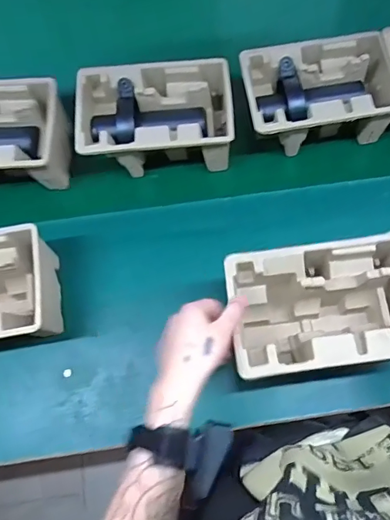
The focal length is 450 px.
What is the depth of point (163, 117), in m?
0.64
